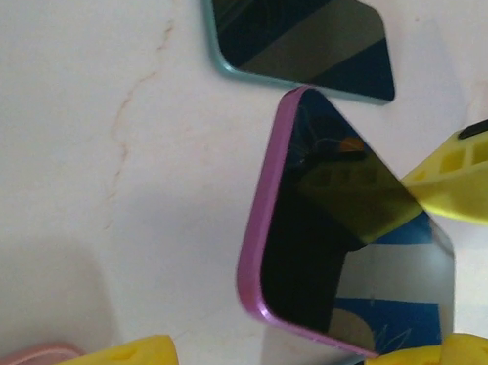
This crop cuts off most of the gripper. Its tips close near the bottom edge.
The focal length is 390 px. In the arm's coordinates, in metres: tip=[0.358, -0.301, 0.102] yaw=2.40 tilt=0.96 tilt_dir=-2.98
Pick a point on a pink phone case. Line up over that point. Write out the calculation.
Pink phone case: at (252, 251)
Spot straight below the gripper: (172, 337)
Gap right in the image ≈ -0.015 m (measured parallel to the ground, though from here the point appears right of the landing spot)
Gap up in the image ≈ 0.024 m
Image right, in the arm's axes = (cos(yaw), sin(yaw)) = (cos(2.40), sin(2.40)) = (-0.737, 0.675)
Image up, in the arm's axes = (-sin(yaw), cos(yaw)) = (-0.675, -0.737)
Move = gap right × image right + gap up × image up = -0.015 × (-0.737, 0.675) + 0.024 × (-0.675, -0.737) = (-0.005, -0.028) m
New position = tip + move = (0.358, -0.301) + (-0.005, -0.028) = (0.353, -0.329) m
Length of the move = √((-0.005)² + (-0.028)²) = 0.028 m
Lined up before moving (within 0.02 m)? 0.028 ≥ 0.02, so no
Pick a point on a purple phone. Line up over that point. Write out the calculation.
Purple phone: at (345, 264)
Spot straight below the gripper: (172, 337)
Gap right in the image ≈ 0.022 m
Gap up in the image ≈ 0.024 m
Image right, in the arm's axes = (cos(yaw), sin(yaw)) = (cos(2.40), sin(2.40)) = (-0.737, 0.675)
Image up, in the arm's axes = (-sin(yaw), cos(yaw)) = (-0.675, -0.737)
Move = gap right × image right + gap up × image up = 0.022 × (-0.737, 0.675) + 0.024 × (-0.675, -0.737) = (-0.032, -0.003) m
New position = tip + move = (0.358, -0.301) + (-0.032, -0.003) = (0.326, -0.304) m
Length of the move = √((-0.032)² + (-0.003)²) = 0.032 m
Lined up before moving (within 0.02 m)? 0.032 ≥ 0.02, so no
